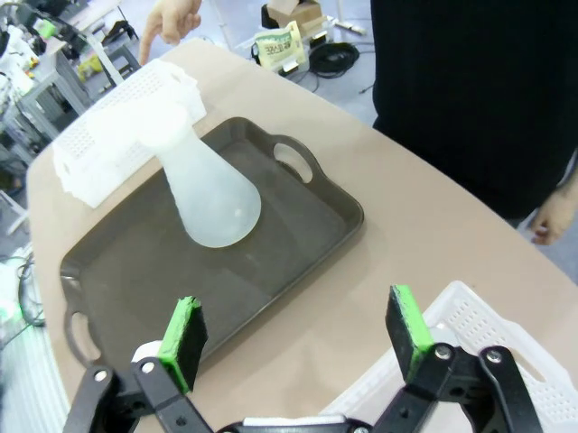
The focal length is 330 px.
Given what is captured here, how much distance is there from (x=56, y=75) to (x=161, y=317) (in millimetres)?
2083

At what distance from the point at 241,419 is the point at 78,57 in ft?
15.719

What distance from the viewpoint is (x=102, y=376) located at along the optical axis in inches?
3.21

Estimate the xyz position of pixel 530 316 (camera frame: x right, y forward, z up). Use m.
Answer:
(0.261, 0.279, -0.098)

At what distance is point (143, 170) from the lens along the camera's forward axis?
20.69 inches

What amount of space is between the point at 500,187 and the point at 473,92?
155mm

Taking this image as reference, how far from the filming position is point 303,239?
0.388 m

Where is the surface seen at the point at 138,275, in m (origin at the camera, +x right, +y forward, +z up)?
(-0.210, 0.417, -0.069)

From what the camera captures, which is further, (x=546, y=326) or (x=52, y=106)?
(x=52, y=106)

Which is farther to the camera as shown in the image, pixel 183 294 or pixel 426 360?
pixel 183 294

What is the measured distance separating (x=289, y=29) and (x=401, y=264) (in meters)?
1.848

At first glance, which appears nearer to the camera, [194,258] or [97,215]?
[194,258]

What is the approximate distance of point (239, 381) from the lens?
0.321m

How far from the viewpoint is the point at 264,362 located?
327 millimetres

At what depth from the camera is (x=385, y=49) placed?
40.7cm

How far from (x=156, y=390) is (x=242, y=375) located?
27.3cm

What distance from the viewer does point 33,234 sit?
0.532m

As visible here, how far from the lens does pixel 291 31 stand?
1.732m

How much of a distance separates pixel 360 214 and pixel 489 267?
0.161 metres

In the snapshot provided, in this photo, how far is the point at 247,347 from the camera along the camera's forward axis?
338mm

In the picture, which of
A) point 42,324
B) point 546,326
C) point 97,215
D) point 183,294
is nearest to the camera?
point 546,326

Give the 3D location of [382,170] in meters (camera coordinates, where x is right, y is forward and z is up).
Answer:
(0.121, 0.416, 0.074)

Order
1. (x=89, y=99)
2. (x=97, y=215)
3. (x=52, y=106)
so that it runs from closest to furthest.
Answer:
1. (x=97, y=215)
2. (x=52, y=106)
3. (x=89, y=99)
